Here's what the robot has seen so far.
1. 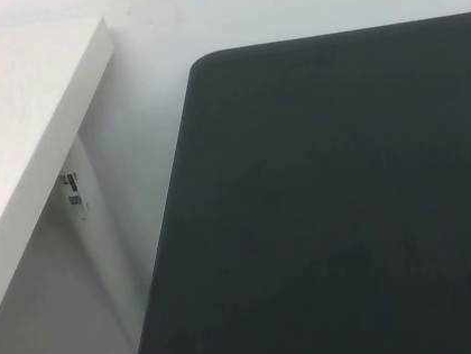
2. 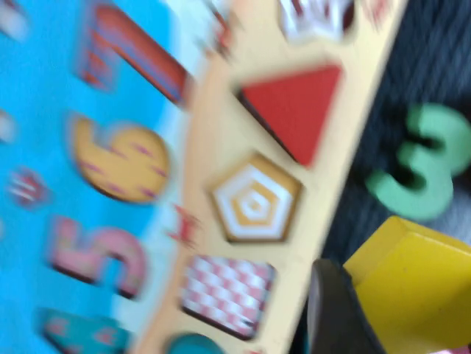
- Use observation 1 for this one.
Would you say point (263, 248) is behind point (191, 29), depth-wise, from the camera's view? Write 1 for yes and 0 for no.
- 0
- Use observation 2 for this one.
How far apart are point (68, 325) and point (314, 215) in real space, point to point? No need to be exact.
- 4 inches or so.
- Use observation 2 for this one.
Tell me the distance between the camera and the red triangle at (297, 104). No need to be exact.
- The camera is 6 inches from the red triangle at (297, 104).
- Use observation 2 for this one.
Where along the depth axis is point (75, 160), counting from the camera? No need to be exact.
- Somewhere near 6 inches.
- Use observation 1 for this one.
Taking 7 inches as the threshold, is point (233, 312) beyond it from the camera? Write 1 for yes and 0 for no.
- 1
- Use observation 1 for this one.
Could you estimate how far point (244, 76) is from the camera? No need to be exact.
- Around 24 inches.
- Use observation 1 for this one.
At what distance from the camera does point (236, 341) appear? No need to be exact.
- Roughly 15 inches from the viewpoint.
